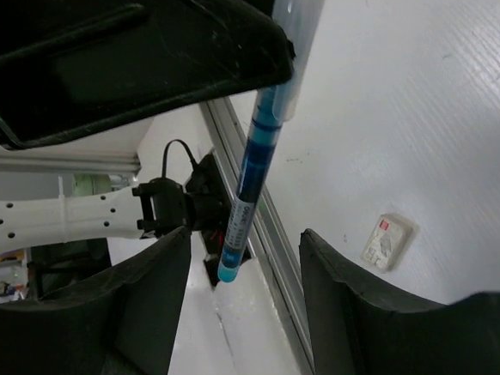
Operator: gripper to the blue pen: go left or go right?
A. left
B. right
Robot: B
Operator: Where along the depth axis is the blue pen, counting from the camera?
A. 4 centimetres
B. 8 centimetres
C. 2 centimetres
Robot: B
